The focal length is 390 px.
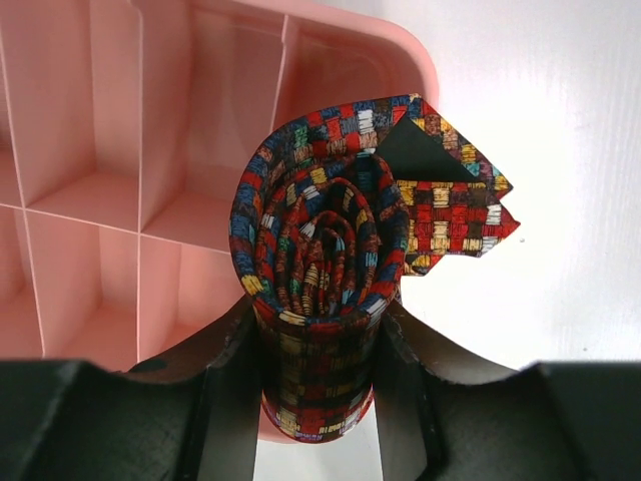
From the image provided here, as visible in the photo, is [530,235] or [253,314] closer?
[253,314]

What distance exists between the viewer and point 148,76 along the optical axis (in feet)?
0.595

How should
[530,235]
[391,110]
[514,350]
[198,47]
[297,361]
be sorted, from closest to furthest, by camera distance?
[297,361] < [391,110] < [198,47] < [530,235] < [514,350]

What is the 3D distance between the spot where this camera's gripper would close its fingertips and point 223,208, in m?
0.117

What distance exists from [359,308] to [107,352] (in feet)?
0.799

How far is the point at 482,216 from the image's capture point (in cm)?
12.6

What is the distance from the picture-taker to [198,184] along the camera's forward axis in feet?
0.824

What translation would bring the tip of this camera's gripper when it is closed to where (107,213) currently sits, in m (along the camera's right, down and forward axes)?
(-0.114, -0.032, 0.067)

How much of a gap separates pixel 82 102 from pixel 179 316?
6.16 inches

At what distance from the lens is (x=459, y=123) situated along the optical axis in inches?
9.36

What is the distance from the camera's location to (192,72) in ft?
0.735

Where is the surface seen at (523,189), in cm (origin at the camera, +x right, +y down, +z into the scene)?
(13.2, -3.3, 25.3)

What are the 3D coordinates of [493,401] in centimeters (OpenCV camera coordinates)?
(2.0, 1.8, 4.4)

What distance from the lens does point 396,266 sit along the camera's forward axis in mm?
104

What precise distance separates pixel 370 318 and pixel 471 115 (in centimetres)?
18.6

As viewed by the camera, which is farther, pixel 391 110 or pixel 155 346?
pixel 155 346

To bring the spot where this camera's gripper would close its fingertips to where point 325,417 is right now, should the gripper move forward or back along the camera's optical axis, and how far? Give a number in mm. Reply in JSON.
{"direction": "back", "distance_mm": 34}

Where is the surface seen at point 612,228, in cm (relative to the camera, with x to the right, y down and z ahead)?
(19.7, -0.7, 26.2)

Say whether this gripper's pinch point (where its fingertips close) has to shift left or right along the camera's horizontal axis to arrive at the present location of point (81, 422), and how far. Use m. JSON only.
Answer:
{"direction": "left", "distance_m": 0.020}

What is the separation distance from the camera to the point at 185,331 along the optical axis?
29.7 centimetres

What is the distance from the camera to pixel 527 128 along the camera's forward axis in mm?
237

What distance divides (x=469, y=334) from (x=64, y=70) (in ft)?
1.034

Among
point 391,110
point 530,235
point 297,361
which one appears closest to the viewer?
point 297,361

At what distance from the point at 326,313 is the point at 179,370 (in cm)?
5.3

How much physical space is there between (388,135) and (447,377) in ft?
0.273

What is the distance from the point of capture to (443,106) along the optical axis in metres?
0.234

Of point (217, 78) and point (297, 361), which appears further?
point (217, 78)
